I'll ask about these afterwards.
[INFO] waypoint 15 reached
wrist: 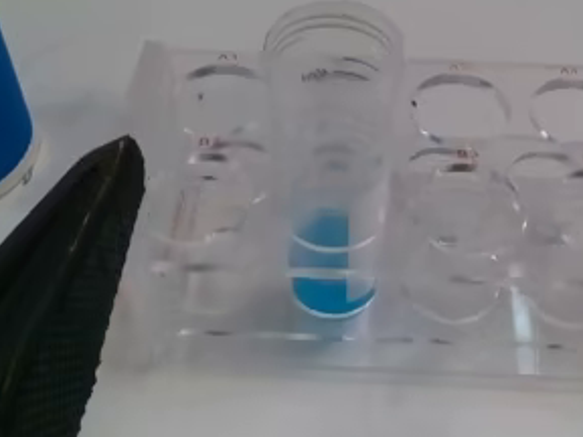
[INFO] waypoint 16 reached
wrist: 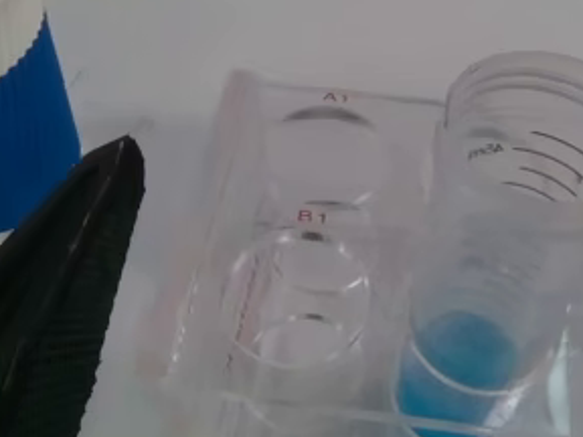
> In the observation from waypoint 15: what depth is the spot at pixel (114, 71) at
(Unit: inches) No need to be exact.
Roughly 12 in from the viewpoint.
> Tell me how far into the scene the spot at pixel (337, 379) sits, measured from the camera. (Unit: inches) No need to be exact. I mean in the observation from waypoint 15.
Around 9 in.
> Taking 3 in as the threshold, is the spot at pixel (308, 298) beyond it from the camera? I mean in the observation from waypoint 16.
Yes
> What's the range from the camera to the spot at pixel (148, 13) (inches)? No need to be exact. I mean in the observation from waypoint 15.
The camera is 13 in from the spot at pixel (148, 13).
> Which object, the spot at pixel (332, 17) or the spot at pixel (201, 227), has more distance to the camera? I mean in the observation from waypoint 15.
The spot at pixel (201, 227) is further.
